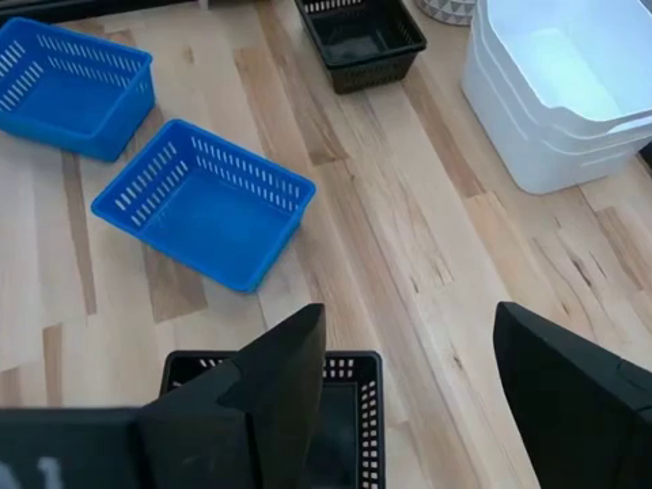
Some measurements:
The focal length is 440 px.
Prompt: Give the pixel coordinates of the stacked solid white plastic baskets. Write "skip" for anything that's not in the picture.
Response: (576, 88)

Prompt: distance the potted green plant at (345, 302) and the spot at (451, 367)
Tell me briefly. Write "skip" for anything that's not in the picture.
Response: skip

